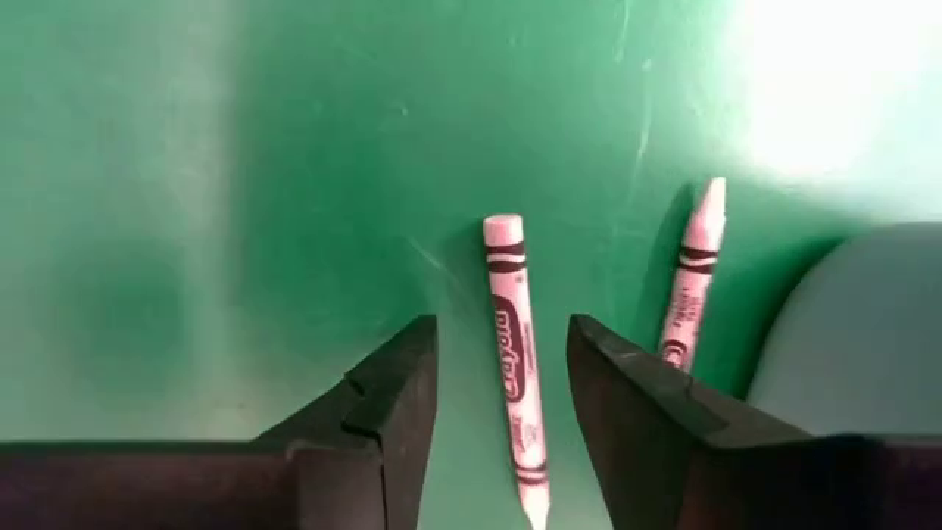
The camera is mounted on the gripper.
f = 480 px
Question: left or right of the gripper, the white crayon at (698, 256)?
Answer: right

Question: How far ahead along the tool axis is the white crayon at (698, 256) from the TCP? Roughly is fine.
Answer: 3 centimetres

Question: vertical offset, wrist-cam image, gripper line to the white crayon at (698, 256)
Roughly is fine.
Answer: 1 centimetre up

